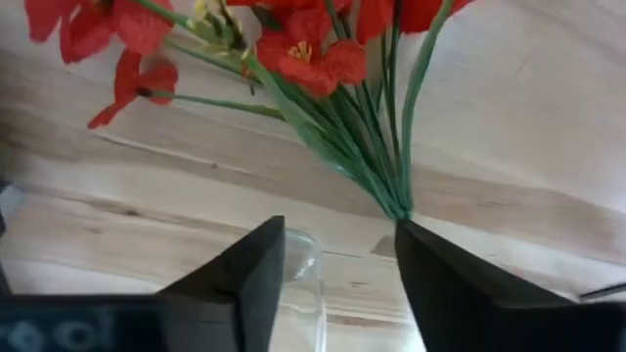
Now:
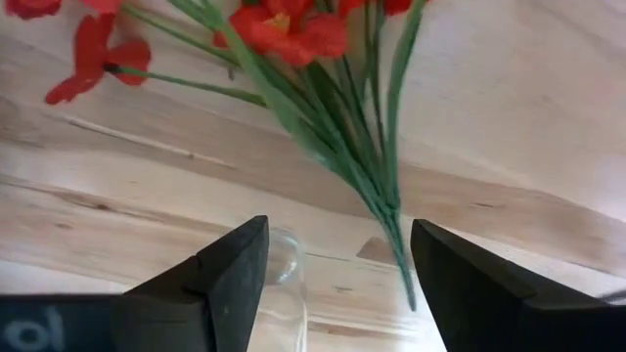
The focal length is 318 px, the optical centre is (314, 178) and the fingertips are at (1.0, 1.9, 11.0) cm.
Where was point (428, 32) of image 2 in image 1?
[443, 49]
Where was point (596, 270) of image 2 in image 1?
[608, 263]
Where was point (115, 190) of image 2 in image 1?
[143, 198]
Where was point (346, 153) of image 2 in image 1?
[363, 162]
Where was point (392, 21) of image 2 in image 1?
[408, 38]
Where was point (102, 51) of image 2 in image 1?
[135, 76]
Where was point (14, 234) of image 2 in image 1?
[52, 239]
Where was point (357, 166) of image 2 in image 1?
[372, 174]
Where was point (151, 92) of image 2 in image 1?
[177, 108]
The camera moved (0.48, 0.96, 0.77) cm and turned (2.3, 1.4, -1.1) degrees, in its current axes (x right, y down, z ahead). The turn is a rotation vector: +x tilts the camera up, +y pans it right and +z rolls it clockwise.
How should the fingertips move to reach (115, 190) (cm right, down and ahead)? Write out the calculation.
Match in image 1: (143, 198)
Lens distortion: small
With the camera's turn undone = (143, 198) rotated by (-2.3, -1.4, 1.1) degrees = (132, 208)
Disparity in y = 208 − 190 = 18 px
Pixels from centre = 208 − 178 = 30 px
Depth = (focal length × move down − pixels from centre × move ahead) ÷ disparity = (318 × 0.96 − 30 × 0.77) ÷ 18 = (305.28 − 23.1) ÷ 18 = 282.18 ÷ 18 = 15.7 cm
Right of the camera = (x − centre x) × depth ÷ focal length = (115 − 314) × 15.7 ÷ 318 = -9.8 cm
Down from the camera = (y − centre y) × depth ÷ focal length = (190 − 178) × 15.7 ÷ 318 = 0.6 cm
From the fingertips = (right, down, depth) − fingertips = (-9.8, 0.6, 15.7) − (1.0, 1.9, 11.0) = (-10.8, -1.3, 4.7) cm
Would the fingertips close on that exact spot? no
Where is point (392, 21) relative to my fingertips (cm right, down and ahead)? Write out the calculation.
Match in image 1: (408, 38)
Lens distortion: small
With the camera's turn undone = (408, 38) rotated by (-2.3, -1.4, 1.1) degrees = (401, 56)
Disparity in y = 56 − 21 = 35 px
Pixels from centre = 56 − 178 = -122 px
Depth = (focal length × move down − pixels from centre × move ahead) ÷ disparity = (318 × 0.96 − (-122) × 0.77) ÷ 35 = (305.28 − (-93.94)) ÷ 35 = 399.22 ÷ 35 = 11.4 cm
Right of the camera = (x − centre x) × depth ÷ focal length = (392 − 314) × 11.4 ÷ 318 = 2.8 cm
Down from the camera = (y − centre y) × depth ÷ focal length = (21 − 178) × 11.4 ÷ 318 = -5.6 cm
From the fingertips = (right, down, depth) − fingertips = (2.8, -5.6, 11.4) − (1.0, 1.9, 11.0) = (1.8, -7.5, 0.4) cm
Would the fingertips close on that exact spot? no
